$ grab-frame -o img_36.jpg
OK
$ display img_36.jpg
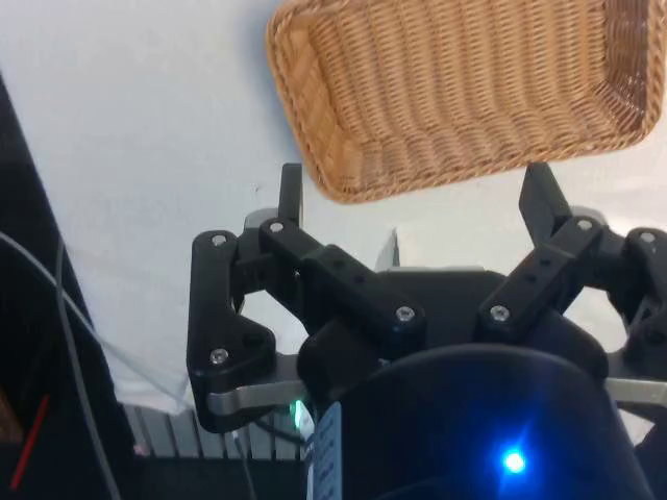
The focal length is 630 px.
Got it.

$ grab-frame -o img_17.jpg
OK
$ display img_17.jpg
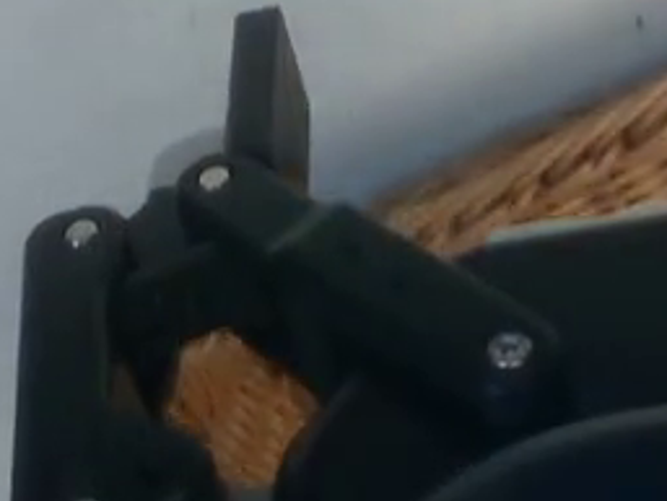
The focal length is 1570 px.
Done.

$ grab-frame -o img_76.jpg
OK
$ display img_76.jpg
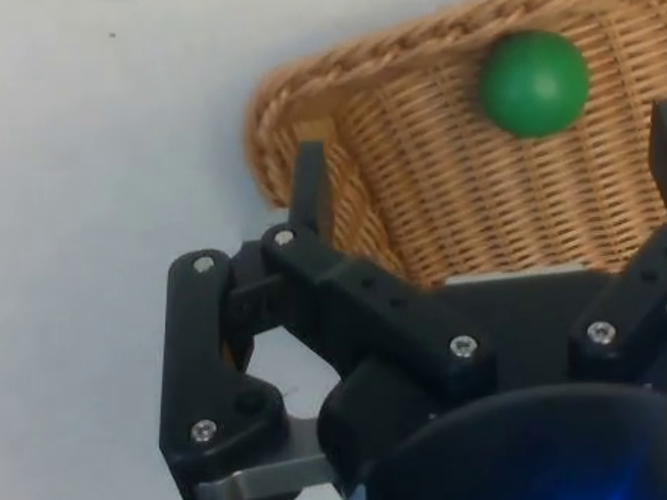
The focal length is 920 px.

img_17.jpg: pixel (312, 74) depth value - 0.459 m
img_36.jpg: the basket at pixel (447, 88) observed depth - 0.563 m
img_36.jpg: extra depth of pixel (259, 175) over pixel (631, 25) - 0.155 m
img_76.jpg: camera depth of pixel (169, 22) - 0.415 m
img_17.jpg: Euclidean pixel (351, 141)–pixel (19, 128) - 0.100 m
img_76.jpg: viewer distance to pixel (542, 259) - 0.443 m
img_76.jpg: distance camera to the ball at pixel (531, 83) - 0.358 m
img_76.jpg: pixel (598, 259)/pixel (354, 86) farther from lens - Pixel (598, 259)
